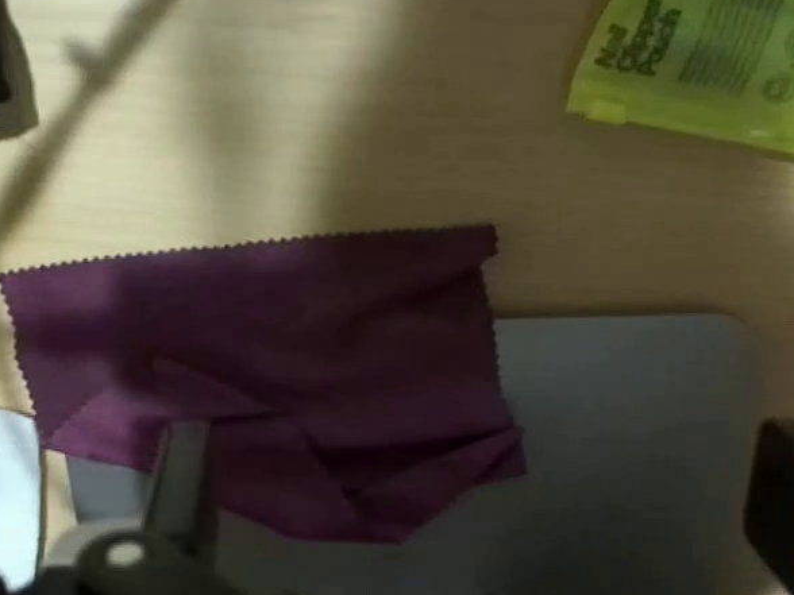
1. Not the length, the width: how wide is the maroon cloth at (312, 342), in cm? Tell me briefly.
The maroon cloth at (312, 342) measures 10.0 cm across.
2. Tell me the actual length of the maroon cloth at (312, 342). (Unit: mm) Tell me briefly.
The longest visible dimension of the maroon cloth at (312, 342) is 166 mm.
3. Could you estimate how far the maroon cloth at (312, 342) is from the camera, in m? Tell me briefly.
The range from the camera to the maroon cloth at (312, 342) is 0.341 m.
